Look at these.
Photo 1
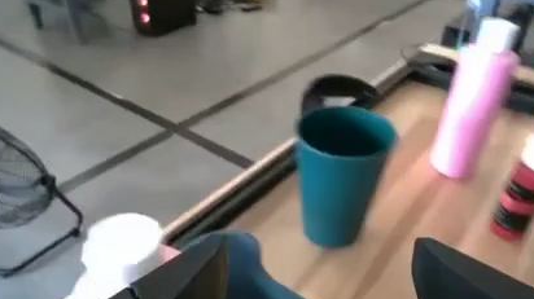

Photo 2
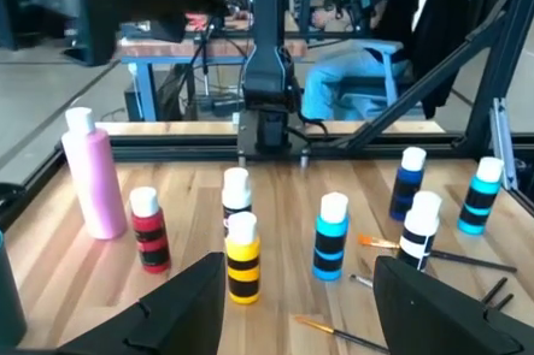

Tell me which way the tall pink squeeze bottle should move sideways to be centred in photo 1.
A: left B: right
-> A
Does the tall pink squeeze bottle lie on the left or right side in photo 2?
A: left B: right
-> A
